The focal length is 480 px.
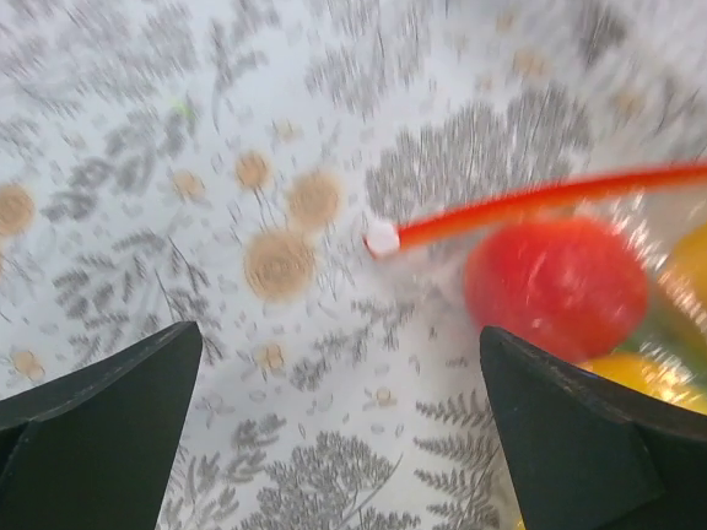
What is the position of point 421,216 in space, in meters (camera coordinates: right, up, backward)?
(0.038, 0.027, -0.270)

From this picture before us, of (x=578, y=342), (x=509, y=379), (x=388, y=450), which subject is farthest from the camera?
(x=388, y=450)

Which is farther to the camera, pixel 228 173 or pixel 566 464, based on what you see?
pixel 228 173

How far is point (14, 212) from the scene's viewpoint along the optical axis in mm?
273

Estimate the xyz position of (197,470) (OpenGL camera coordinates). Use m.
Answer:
(-0.089, -0.116, -0.266)

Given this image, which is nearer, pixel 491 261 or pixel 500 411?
pixel 500 411

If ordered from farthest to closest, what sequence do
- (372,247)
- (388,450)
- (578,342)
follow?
(388,450) → (372,247) → (578,342)

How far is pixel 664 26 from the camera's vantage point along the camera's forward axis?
0.273 metres

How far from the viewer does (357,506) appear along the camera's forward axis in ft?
0.867

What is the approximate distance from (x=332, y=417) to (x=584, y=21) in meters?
0.264

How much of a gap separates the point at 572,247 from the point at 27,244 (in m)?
0.288

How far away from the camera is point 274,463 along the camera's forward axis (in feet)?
0.872

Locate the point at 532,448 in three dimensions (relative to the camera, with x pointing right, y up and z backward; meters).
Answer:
(0.040, -0.041, -0.108)

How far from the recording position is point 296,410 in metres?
0.267

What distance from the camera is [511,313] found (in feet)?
0.671

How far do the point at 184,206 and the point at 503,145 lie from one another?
183mm

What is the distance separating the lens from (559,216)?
0.717 ft

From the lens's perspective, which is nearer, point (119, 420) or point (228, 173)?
point (119, 420)

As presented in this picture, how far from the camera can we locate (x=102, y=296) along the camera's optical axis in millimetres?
270

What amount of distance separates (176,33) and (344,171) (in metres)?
0.126

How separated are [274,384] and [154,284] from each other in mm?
89

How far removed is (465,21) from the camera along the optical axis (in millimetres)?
275

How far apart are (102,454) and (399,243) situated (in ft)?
0.546
